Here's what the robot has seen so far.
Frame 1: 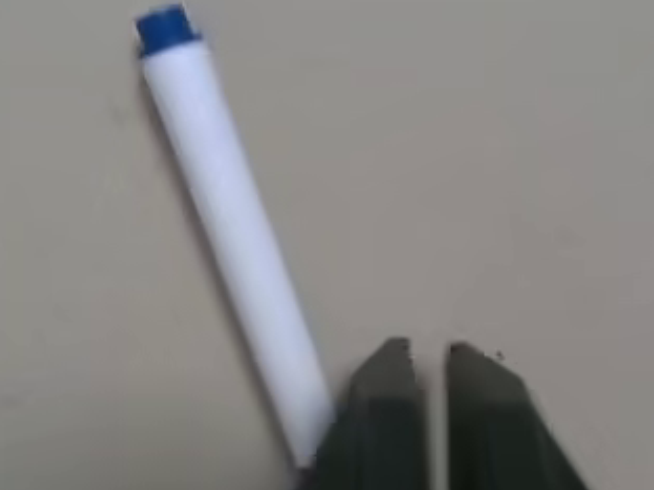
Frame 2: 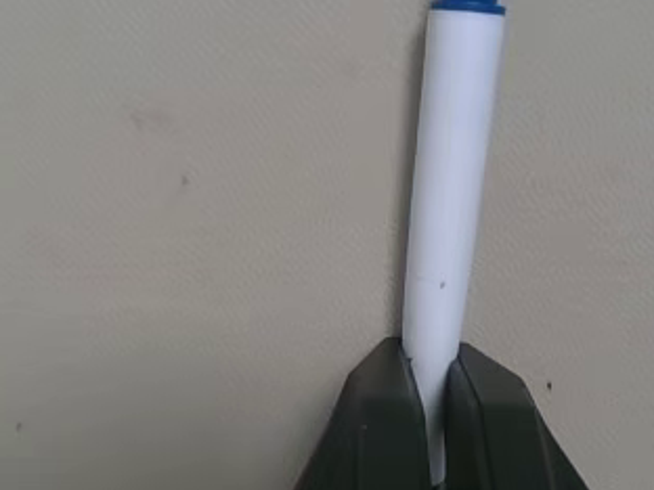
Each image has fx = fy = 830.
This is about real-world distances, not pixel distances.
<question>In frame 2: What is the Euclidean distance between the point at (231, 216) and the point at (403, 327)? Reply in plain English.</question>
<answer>The point at (403, 327) lies at a distance from the point at (231, 216) of about 3.2 centimeters.</answer>
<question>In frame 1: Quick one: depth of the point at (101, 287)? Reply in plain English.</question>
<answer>The point at (101, 287) is at a depth of 13.6 centimeters.</answer>
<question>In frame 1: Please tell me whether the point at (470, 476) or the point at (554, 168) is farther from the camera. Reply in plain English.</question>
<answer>Of the pair the point at (470, 476) and the point at (554, 168), the one farther out is the point at (554, 168).</answer>
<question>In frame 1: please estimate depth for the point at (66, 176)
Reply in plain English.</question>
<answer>The range from the camera to the point at (66, 176) is 13.3 centimeters.</answer>
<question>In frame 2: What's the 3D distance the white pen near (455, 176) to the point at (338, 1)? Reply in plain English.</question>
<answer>The actual distance between the white pen near (455, 176) and the point at (338, 1) is close to 3.1 centimeters.</answer>
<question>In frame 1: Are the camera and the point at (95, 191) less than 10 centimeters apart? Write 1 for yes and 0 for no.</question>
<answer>0</answer>
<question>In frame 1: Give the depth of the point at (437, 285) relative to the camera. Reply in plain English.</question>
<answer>The point at (437, 285) sits 13.8 centimeters from the camera.</answer>
